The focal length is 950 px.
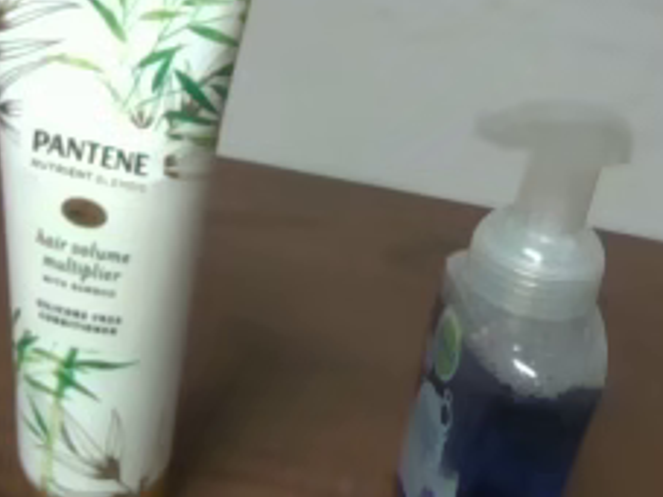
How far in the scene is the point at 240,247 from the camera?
0.524 meters

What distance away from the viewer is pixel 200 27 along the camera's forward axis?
245 millimetres

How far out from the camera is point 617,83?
574 millimetres

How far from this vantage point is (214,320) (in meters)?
0.457

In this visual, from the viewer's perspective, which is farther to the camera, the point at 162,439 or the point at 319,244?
the point at 319,244

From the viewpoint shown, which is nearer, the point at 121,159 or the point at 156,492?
the point at 121,159

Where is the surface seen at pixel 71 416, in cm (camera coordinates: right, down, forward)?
(-8.0, 5.2, 29.3)

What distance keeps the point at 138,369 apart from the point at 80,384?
18 millimetres

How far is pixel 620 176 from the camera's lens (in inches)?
23.65

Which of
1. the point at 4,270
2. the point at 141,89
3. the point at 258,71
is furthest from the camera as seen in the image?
the point at 258,71

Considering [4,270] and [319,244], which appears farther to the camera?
[319,244]

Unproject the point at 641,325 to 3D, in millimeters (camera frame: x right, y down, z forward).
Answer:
(170, 43, 513)

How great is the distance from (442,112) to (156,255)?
35.6 centimetres

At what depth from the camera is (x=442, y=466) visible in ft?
1.018

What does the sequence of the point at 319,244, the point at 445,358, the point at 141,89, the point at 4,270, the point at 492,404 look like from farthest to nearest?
the point at 319,244 > the point at 4,270 > the point at 445,358 > the point at 492,404 > the point at 141,89

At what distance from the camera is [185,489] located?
1.155ft

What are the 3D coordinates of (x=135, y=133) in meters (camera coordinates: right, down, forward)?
(-0.051, -0.030, 0.255)

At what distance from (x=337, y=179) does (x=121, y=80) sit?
37.6 cm

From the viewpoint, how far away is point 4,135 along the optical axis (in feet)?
0.874

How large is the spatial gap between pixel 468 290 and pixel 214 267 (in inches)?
8.96

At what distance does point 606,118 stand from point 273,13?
0.699 ft

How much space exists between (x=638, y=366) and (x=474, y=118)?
19.7cm

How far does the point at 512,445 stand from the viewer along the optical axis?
28.8cm
